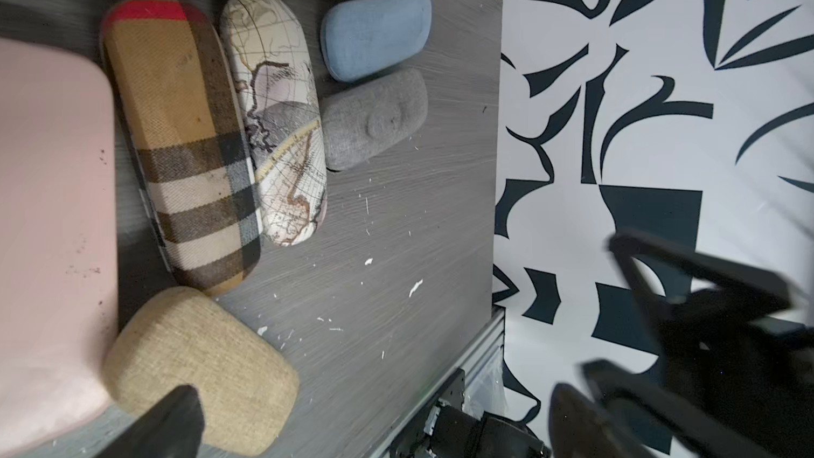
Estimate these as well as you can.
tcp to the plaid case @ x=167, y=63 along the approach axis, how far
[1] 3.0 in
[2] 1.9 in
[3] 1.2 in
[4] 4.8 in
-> 4
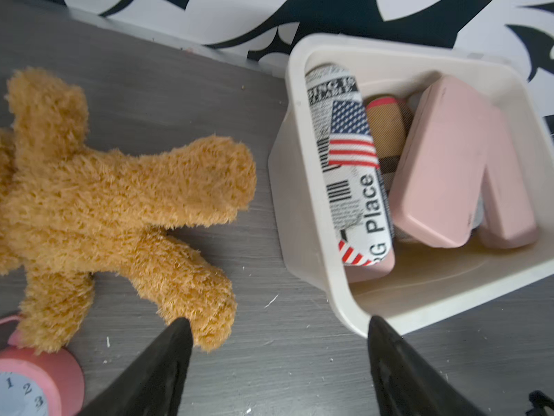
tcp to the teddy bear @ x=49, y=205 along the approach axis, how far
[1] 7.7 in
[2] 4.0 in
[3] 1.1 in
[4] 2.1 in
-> 2
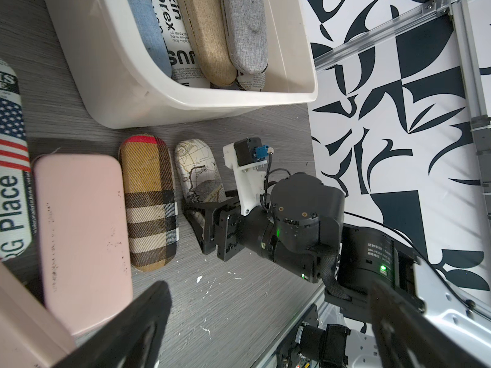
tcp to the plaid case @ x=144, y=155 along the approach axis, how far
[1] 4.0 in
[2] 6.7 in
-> 2
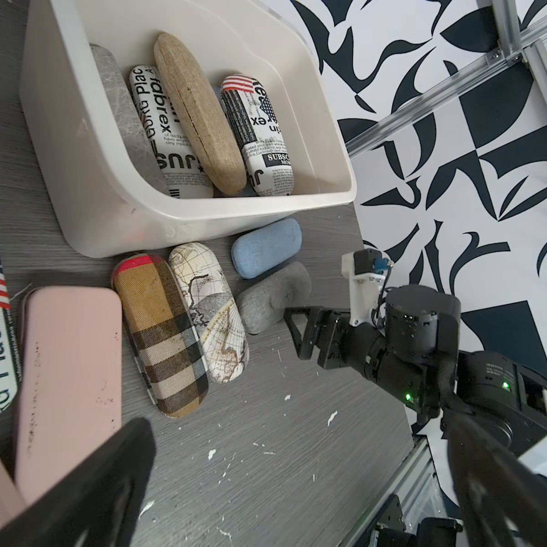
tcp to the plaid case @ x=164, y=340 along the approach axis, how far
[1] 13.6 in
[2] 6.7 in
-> 2
